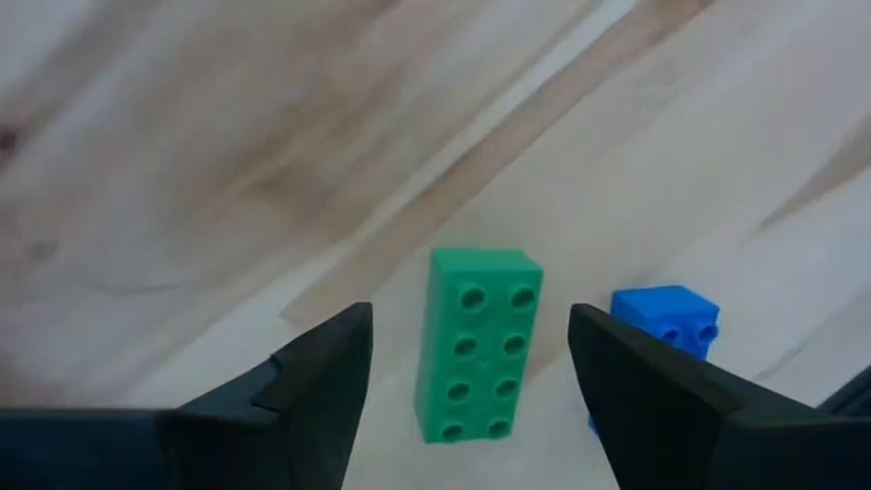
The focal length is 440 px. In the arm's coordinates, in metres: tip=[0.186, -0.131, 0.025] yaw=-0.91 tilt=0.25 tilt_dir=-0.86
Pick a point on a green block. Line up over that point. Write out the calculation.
Green block: pixel (485, 281)
Going straight down, the gripper lands at: (458, 295)
Error right in the picture ≈ 0.008 m
Error up in the picture ≈ 0.004 m
Picture right, in the arm's axes = (cos(yaw), sin(yaw)) = (cos(-0.91), sin(-0.91)) = (0.614, -0.790)
Picture up, in the arm's axes = (-sin(yaw), cos(yaw)) = (0.790, 0.614)
Move = error right × picture right + error up × picture up = 0.008 × (0.614, -0.790) + 0.004 × (0.790, 0.614) = (0.008, -0.004) m
Goal = tip + move = (0.186, -0.131) + (0.008, -0.004) = (0.194, -0.135) m
Length of the move = √(0.008² + (-0.004)²) = 0.009 m
Lined up already (within 0.02 m)? 0.009 < 0.02, so yes
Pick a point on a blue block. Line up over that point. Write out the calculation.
Blue block: pixel (663, 311)
Going straight down, the gripper lands at: (458, 295)
Error right in the picture ≈ 0.078 m
Error up in the picture ≈ -0.017 m
Picture right, in the arm's axes = (cos(yaw), sin(yaw)) = (cos(-0.91), sin(-0.91)) = (0.614, -0.790)
Picture up, in the arm's axes = (-sin(yaw), cos(yaw)) = (0.790, 0.614)
Move = error right × picture right + error up × picture up = 0.078 × (0.614, -0.790) + (-0.017) × (0.790, 0.614) = (0.034, -0.072) m
Goal = tip + move = (0.186, -0.131) + (0.034, -0.072) = (0.220, -0.203) m
Length of the move = √(0.034² + (-0.072)²) = 0.080 m
Lined up already (within 0.02 m)? 0.080 ≥ 0.02, so no
